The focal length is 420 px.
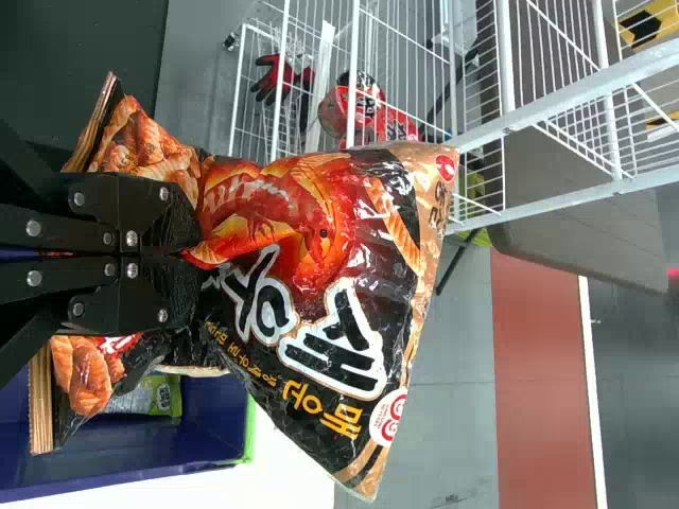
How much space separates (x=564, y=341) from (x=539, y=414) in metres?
0.126

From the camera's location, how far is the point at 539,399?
56.1 centimetres

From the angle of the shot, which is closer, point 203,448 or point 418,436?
point 203,448

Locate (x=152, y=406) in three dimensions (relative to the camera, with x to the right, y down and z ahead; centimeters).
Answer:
(-11.3, 9.2, 24.5)

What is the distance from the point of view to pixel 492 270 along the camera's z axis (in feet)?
1.766

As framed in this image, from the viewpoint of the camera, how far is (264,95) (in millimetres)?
325

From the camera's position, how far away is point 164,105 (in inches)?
12.84

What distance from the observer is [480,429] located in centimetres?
48.2

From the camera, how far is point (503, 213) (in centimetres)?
19.6

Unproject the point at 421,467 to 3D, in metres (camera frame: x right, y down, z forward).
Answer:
(0.079, 0.219, 0.422)

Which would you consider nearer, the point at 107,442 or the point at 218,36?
the point at 107,442

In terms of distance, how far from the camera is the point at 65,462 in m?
0.152

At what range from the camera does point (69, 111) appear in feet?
0.684

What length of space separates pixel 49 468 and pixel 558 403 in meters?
0.617

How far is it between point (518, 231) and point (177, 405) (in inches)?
8.70

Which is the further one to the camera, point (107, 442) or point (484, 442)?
point (484, 442)

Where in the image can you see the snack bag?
[318,228]

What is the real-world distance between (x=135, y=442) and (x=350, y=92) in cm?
18.4
